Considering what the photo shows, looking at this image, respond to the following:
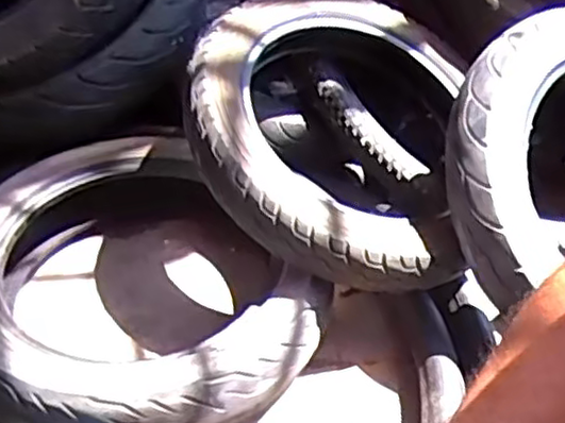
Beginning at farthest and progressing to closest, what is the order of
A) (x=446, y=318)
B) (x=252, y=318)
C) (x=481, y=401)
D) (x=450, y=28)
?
(x=450, y=28) → (x=446, y=318) → (x=252, y=318) → (x=481, y=401)

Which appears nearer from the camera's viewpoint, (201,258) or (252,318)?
(252,318)

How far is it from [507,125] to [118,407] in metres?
0.42

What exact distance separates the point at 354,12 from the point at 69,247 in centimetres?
40.9

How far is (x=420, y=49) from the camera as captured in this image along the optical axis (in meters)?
0.85

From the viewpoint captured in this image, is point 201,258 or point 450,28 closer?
point 201,258

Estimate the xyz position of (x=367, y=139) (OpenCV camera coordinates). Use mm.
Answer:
(96, -80, 834)

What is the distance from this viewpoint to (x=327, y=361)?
2.362 ft

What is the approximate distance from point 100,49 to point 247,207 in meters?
0.25

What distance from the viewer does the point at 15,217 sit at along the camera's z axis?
756 millimetres

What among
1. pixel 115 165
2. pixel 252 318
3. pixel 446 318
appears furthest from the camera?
pixel 115 165

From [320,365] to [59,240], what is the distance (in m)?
0.32

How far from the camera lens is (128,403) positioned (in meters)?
0.59

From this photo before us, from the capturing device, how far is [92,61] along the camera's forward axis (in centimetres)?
77.6

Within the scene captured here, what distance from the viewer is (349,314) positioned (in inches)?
30.03

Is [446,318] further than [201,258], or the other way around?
[201,258]

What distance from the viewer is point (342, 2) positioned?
83.7 centimetres

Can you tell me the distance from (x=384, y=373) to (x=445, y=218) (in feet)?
0.53

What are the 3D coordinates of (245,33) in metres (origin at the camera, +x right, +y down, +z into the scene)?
(-0.036, -0.177, 0.754)

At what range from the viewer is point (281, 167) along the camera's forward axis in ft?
2.24

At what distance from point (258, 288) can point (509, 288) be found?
0.26 m

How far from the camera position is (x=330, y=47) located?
84.9cm

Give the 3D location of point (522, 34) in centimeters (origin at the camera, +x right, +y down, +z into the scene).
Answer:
(22.9, -16.9, 69.9)
